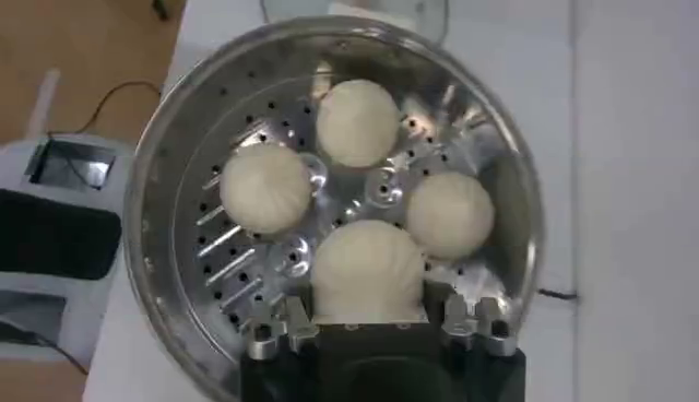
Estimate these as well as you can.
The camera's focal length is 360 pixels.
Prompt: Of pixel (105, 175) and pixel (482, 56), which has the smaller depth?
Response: pixel (482, 56)

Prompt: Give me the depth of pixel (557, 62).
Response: approx. 55.4 cm

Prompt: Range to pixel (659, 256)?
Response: approx. 38.0 cm

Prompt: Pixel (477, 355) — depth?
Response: approx. 12.1 cm

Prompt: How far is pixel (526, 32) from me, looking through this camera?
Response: approx. 56.0 cm

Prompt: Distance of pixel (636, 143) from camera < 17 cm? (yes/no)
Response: no

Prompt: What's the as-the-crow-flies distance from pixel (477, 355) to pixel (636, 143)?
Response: approx. 44.7 cm

